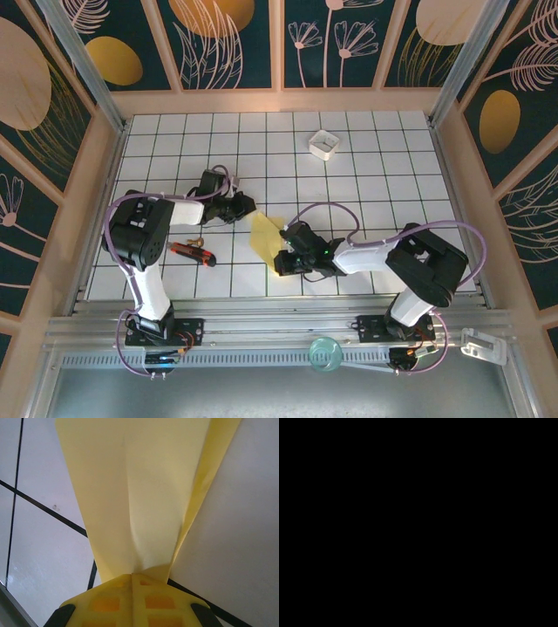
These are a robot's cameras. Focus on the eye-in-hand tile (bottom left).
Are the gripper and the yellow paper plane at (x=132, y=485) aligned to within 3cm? No.
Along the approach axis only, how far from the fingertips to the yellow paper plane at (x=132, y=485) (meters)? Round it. 0.02
